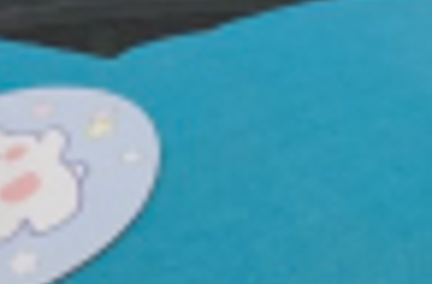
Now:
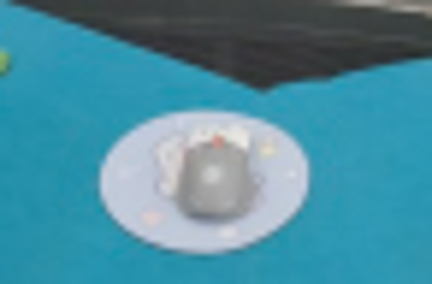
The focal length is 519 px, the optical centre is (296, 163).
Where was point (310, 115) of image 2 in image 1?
[172, 76]
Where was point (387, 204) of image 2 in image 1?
[290, 181]
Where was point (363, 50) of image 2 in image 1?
[261, 9]
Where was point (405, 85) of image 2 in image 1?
[308, 24]
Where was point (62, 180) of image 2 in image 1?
out of view
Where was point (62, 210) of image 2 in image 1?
out of view
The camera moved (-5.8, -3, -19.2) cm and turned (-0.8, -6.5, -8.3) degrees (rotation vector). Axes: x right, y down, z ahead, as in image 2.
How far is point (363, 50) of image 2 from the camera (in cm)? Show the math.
In image 1: (261, 9)
Lens distortion: too large to triangulate
Estimated depth ≈ 95.5 cm
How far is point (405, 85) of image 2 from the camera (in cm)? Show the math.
In image 1: (308, 24)
Lens distortion: small
With the camera's turn undone = (308, 24) rotated by (0.8, 6.5, 8.3) degrees = (388, 22)
Disparity in y = 22 - 85 = -63 px
Pixels from centre = 22 - 163 = -141 px
Depth = (focal length × move down - pixels from centre × move ahead) / disparity = (519 × (-3) - (-141) × (-19.2)) / (-63) = (-1557 - 2707.2) / (-63) = -4264.2 / (-63) = 67.7 cm
